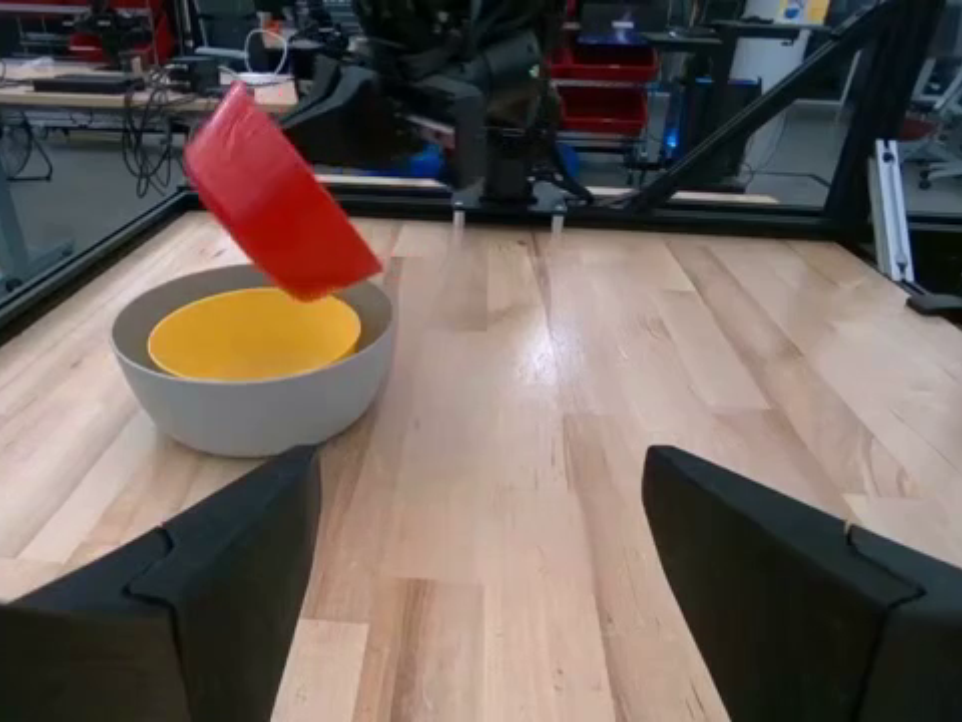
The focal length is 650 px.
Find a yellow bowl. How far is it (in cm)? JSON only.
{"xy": [257, 331], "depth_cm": 41.0}
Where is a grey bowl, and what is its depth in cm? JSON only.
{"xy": [253, 392], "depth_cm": 31.3}
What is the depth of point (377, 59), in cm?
37.7
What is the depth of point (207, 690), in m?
0.066
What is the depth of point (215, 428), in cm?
32.4
